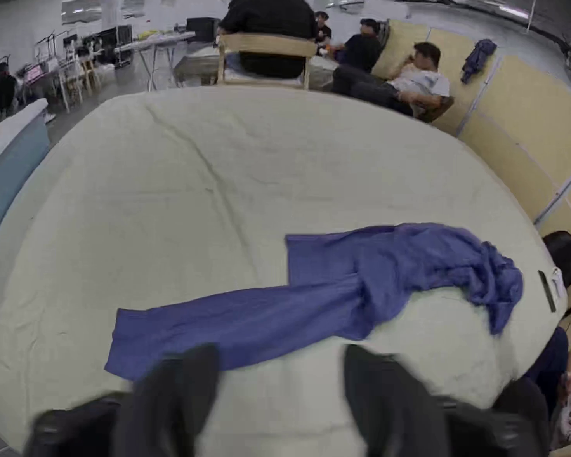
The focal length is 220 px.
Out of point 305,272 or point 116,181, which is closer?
point 305,272

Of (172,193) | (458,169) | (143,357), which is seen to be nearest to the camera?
(143,357)

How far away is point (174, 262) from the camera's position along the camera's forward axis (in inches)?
10.25

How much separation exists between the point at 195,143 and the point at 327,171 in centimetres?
29.1

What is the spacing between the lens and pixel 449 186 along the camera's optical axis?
541 millimetres

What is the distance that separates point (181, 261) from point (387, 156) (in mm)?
565

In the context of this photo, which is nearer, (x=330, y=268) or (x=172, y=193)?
(x=330, y=268)

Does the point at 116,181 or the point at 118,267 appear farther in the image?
the point at 116,181

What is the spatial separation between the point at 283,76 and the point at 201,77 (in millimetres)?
882

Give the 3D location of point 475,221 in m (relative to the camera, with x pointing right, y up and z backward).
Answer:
(0.522, 0.032, -0.463)

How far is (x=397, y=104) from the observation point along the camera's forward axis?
1.155m

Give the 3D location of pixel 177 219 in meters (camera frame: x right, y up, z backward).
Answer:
(-0.161, 0.016, -0.305)

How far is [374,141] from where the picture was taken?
0.603m

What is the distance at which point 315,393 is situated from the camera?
18.9 centimetres

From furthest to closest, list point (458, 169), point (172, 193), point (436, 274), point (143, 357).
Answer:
1. point (458, 169)
2. point (172, 193)
3. point (436, 274)
4. point (143, 357)

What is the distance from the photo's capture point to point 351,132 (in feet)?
2.006

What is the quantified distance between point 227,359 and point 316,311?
113mm

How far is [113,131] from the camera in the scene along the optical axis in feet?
1.487

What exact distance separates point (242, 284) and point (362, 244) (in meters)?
0.185

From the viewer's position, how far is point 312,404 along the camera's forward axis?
18.1 cm

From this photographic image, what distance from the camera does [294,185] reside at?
1.298 feet

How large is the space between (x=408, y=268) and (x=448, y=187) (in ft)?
1.449

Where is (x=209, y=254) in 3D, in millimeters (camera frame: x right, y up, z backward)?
(-100, -33, -278)
